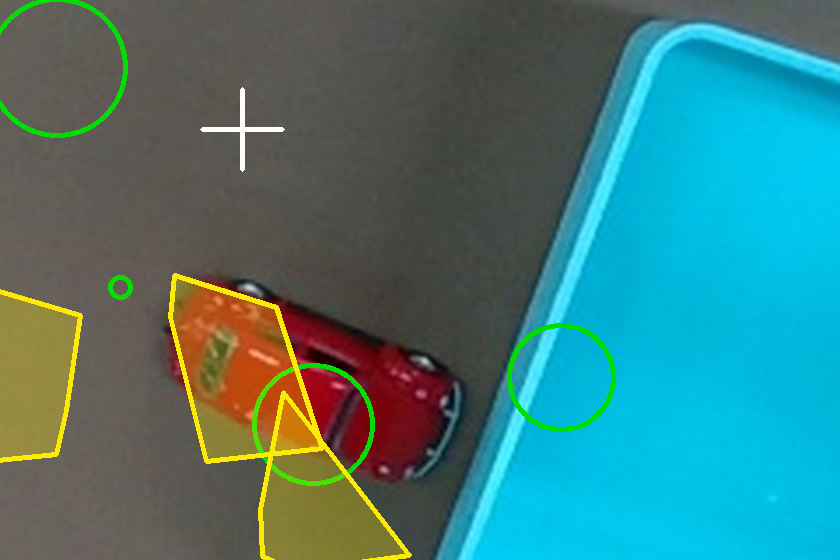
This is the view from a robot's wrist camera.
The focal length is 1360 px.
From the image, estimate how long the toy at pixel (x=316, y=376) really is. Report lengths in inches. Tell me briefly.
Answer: The real-world length of the toy at pixel (x=316, y=376) comes to approximately 4 in.
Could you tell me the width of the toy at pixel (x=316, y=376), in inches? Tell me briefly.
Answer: The toy at pixel (x=316, y=376) is roughly 2 in across.
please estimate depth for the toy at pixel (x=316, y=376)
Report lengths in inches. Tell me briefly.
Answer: Relative to the camera, the toy at pixel (x=316, y=376) sits at a depth of 18 in.
